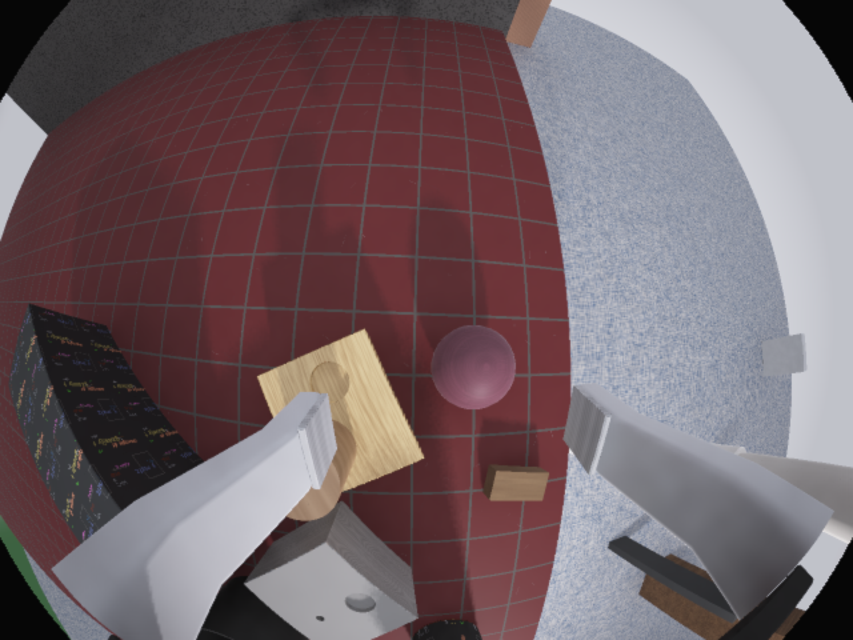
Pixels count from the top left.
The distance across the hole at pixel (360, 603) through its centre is 2.0 centimetres.
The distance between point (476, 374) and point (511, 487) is 10.4 centimetres.
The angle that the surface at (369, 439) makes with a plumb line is 90 degrees.
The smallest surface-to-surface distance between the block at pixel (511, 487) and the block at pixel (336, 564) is 9.0 centimetres.
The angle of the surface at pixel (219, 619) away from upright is 2 degrees.
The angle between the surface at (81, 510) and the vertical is 90 degrees.
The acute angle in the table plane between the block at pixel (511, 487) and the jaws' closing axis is 12 degrees.
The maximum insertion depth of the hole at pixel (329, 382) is 0.5 centimetres.
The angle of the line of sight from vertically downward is 12 degrees.
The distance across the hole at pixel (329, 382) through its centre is 2.6 centimetres.
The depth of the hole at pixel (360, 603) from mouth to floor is 0.4 centimetres.
